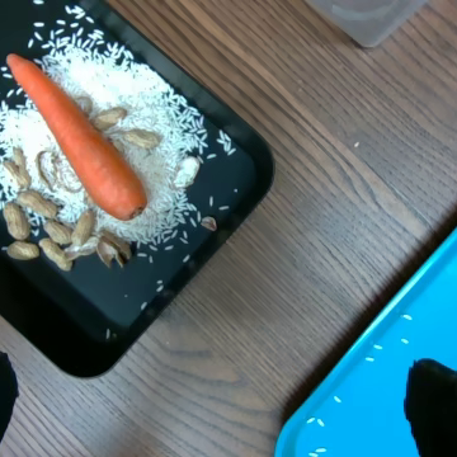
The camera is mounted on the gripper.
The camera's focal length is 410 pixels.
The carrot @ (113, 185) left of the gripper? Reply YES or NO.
YES

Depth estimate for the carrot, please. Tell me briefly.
Its depth is about 23.7 cm.

